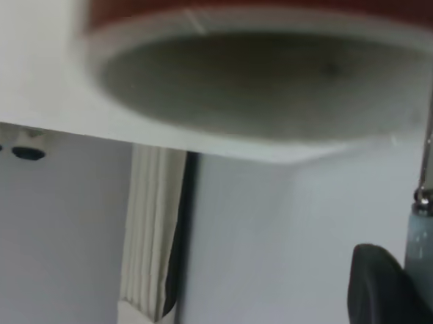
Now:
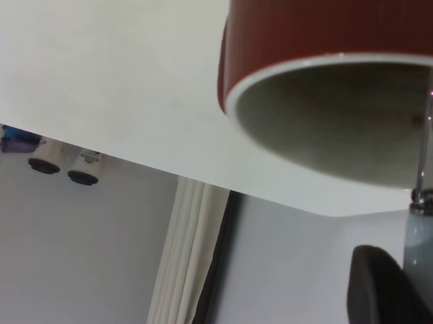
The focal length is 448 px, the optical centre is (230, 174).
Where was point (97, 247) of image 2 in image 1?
[57, 222]
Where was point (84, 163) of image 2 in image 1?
[27, 138]
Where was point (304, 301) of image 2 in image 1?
[269, 250]
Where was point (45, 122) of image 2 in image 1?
out of view
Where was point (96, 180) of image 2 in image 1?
[43, 154]
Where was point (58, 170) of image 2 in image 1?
[0, 148]
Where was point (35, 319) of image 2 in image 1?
[5, 302]
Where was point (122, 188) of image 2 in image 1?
[74, 159]
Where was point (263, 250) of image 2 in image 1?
[226, 204]
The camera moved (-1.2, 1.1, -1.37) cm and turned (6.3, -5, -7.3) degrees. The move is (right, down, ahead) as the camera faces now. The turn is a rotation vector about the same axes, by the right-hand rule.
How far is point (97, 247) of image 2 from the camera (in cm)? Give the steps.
Match in image 1: (57, 222)
Lens distortion: small
Without the rotation = (57, 222) rotated by (-6.3, 5, 7.3) degrees = (91, 251)
Shift in x = 91 - 97 = -6 px, too small to triangulate
Estimated depth ≈ 137.8 cm
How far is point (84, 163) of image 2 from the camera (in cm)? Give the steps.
Match in image 1: (27, 138)
Lens distortion: small
Without the rotation = (27, 138) rotated by (-6.3, 5, 7.3) degrees = (76, 166)
Shift in x = 76 - 84 = -8 px, too small to triangulate
Estimated depth ≈ 135.1 cm
